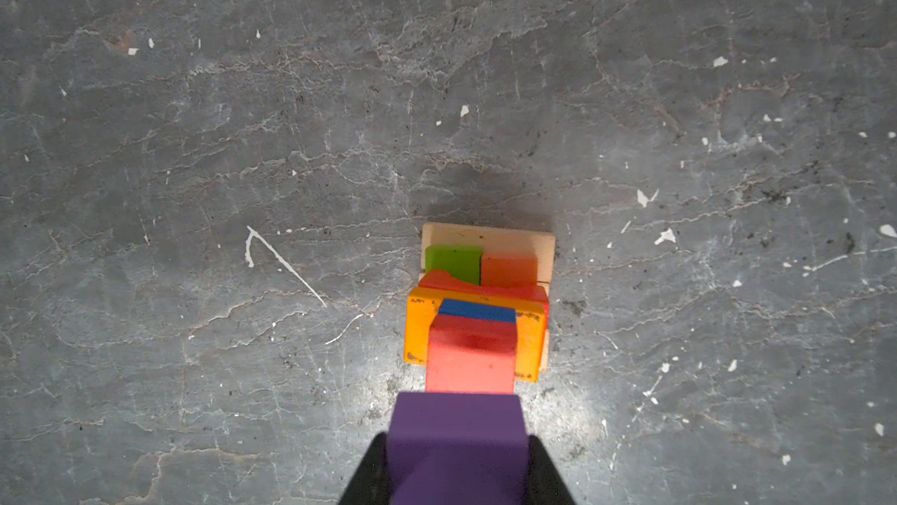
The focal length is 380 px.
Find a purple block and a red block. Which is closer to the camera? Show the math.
Purple block: at (458, 436), depth: about 8.0 cm
Red block: at (470, 346), depth: about 12.6 cm
Depths: 8.0 < 12.6
Closer to the camera: purple block
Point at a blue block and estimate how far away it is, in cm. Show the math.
Location: (462, 309)
Edge pixels: (440, 306), (515, 315)
Apparent span = sqrt((515 - 440)^2 + (315 - 306)^2) = 76 px
Physical span: about 2.9 cm
Distance from the camera = focal length * physical span / apparent span = 380 * 2.9 / 76 = 14.5 cm
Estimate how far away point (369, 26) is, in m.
0.219
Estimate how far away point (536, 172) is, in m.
0.217
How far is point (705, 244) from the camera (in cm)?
21.1
